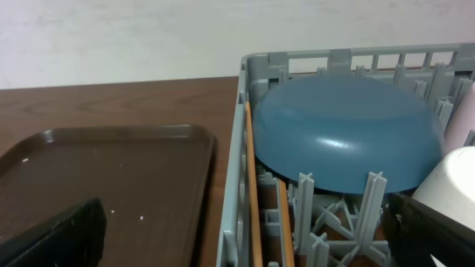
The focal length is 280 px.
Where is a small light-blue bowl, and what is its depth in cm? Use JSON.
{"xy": [344, 127], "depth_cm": 24.1}
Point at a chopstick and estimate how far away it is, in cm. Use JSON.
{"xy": [253, 186], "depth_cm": 25.0}
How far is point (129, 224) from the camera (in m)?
0.30
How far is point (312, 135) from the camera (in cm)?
24.5
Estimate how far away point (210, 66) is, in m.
0.61
